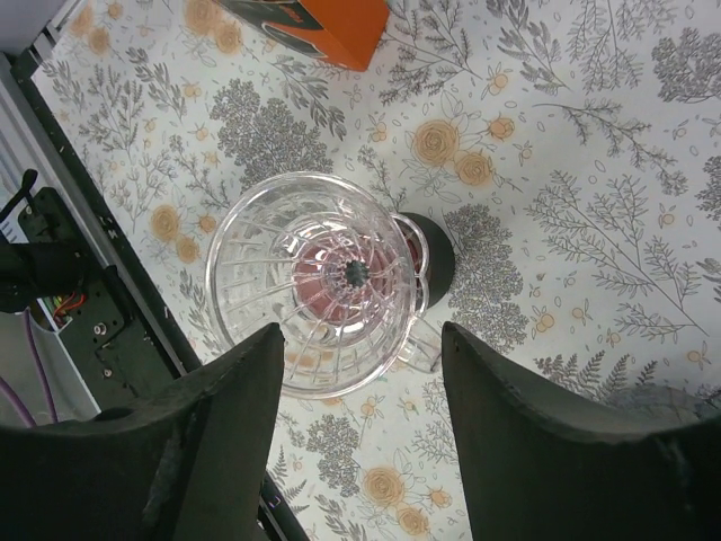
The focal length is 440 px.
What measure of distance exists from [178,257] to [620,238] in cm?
42.8

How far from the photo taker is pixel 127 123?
489 millimetres

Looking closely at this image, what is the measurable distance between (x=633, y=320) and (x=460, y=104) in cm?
22.7

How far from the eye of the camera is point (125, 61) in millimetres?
483

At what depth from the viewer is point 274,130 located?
432 millimetres

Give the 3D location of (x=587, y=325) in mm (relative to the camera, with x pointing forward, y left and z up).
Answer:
(359, -182, -41)

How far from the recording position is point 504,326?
0.38 meters

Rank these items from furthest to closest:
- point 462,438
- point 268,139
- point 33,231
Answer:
point 33,231
point 268,139
point 462,438

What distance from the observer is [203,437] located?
7.5cm

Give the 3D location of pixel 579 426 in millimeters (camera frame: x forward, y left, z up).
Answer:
(62, -30, -21)

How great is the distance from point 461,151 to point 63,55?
1.574ft

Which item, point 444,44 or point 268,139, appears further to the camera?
point 268,139

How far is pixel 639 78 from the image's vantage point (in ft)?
1.09

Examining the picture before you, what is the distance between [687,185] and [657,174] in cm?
2.2

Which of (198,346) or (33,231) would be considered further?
(33,231)

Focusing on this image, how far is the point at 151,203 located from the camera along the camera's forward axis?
1.599 feet

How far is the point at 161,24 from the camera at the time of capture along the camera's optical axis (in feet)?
1.52
